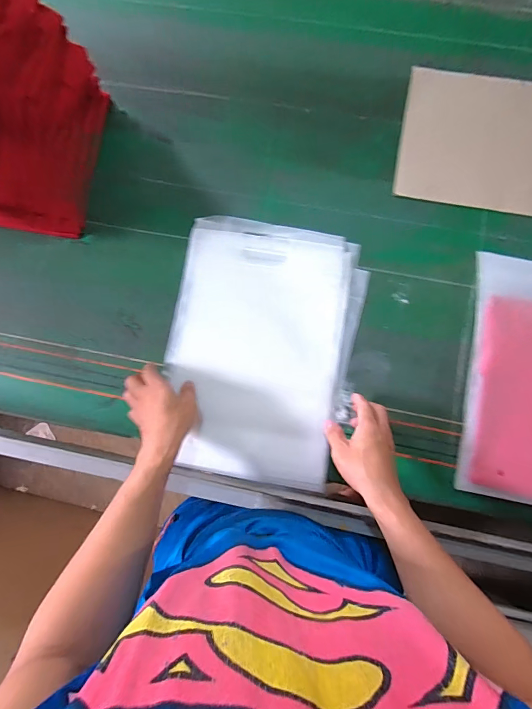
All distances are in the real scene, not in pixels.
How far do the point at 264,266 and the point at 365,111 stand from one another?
331 millimetres

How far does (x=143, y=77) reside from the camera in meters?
0.661

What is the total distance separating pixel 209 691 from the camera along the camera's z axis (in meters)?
0.201

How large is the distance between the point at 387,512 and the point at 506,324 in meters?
0.330

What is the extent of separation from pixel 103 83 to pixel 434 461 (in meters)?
0.832

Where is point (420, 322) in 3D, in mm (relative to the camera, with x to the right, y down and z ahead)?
(244, -51, 587)

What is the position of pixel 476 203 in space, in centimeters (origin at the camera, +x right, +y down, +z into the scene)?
(34.5, -24.6, 60.7)

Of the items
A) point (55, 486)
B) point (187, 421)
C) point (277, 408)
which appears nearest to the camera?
point (187, 421)

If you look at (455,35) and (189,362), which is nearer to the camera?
(189,362)

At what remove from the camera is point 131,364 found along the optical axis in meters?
0.589

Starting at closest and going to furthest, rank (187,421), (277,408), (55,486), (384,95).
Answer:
(187,421)
(277,408)
(384,95)
(55,486)

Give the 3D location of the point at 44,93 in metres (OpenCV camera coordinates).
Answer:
(-0.306, -0.360, 0.513)

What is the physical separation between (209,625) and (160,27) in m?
0.890

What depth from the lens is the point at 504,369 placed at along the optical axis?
1.719 ft

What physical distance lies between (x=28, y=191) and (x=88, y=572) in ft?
1.671

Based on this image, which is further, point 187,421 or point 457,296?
point 457,296

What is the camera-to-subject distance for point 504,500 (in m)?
0.508

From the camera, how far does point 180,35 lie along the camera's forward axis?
66.7cm

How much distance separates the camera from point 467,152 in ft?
2.056

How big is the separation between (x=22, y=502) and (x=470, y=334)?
5.339 ft

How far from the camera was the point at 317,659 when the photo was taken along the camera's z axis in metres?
0.255

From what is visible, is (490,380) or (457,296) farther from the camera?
(457,296)

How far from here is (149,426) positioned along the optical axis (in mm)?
477
